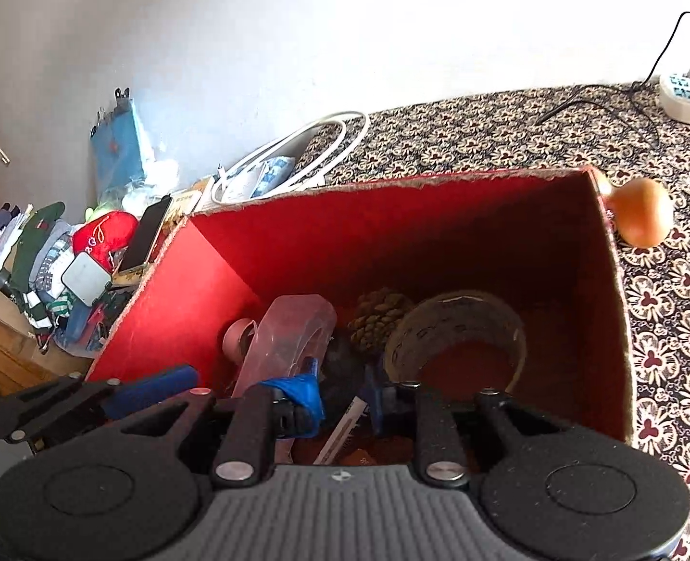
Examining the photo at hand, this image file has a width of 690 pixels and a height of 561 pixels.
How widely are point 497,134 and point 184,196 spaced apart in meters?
0.533

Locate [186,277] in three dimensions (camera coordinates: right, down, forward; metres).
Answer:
(-0.130, -0.002, 0.275)

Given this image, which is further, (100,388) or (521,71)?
(521,71)

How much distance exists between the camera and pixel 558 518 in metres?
0.040

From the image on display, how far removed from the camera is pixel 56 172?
939 mm

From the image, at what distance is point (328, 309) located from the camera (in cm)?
26.2

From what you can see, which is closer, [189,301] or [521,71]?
[189,301]

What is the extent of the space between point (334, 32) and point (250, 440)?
22.76 inches

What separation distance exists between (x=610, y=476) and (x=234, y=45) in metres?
0.693

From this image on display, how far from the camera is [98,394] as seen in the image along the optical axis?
134 millimetres

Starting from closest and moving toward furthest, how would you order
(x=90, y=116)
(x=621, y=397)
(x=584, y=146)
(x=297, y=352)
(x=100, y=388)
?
1. (x=621, y=397)
2. (x=100, y=388)
3. (x=297, y=352)
4. (x=584, y=146)
5. (x=90, y=116)

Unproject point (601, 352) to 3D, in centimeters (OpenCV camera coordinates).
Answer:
(11.4, 3.2, 12.7)

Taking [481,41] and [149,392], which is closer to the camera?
[149,392]

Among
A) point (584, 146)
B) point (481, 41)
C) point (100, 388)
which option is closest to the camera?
point (100, 388)

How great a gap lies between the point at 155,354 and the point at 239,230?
0.389 ft

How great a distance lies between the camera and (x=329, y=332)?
0.863 feet

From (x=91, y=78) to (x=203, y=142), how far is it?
1.216 feet

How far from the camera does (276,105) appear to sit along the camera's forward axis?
1.964 feet

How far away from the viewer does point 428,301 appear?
21.5 cm

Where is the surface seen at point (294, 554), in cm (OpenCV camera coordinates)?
(-0.7, 3.8, 3.9)

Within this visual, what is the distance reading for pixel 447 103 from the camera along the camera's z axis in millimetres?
483

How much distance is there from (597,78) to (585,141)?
184 millimetres

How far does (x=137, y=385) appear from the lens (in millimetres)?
152
